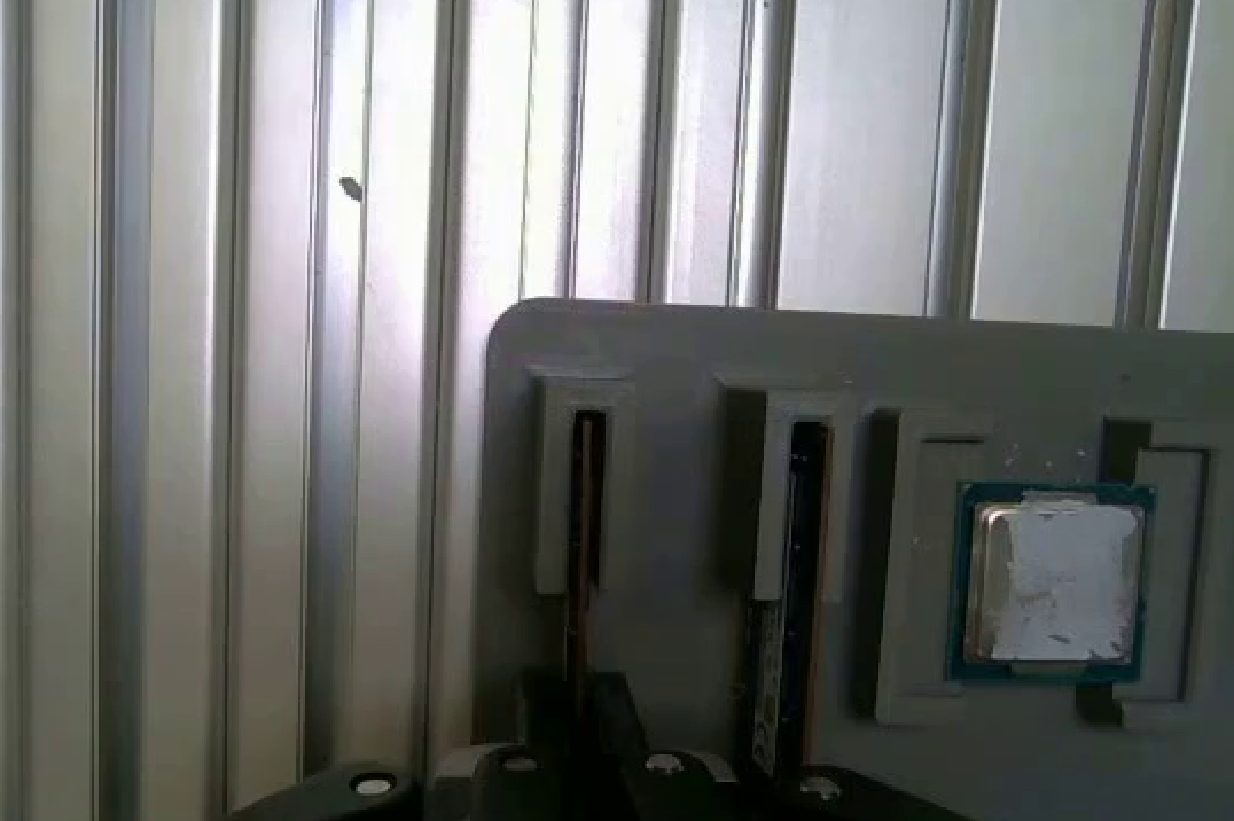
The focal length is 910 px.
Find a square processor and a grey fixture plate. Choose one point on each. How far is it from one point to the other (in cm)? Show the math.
Square processor: pixel (1049, 556), depth ~ 16.1 cm
Grey fixture plate: pixel (1120, 780), depth ~ 17.7 cm
Difference across the image ~ 5.2 cm
Depth difference = 17.7 - 16.1 = 1.6 cm
Straight-line distance = sqrt(difference across the image**2 + depth difference**2) = sqrt(5.2**2 + 1.6**2) = 5.4 cm
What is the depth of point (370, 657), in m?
0.178
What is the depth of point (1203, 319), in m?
0.178
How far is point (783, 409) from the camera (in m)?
0.147
